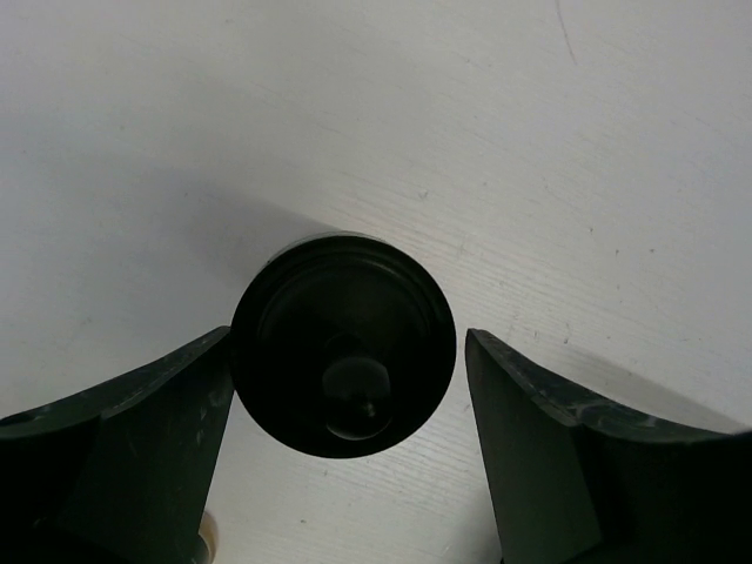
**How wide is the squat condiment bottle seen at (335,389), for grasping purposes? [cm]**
It's about 6.0 cm across.

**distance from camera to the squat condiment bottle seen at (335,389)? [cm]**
Roughly 9.3 cm.

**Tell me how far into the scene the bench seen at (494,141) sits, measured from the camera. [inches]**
Roughly 9.1 in.

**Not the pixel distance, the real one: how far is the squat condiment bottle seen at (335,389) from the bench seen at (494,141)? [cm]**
~18.0 cm

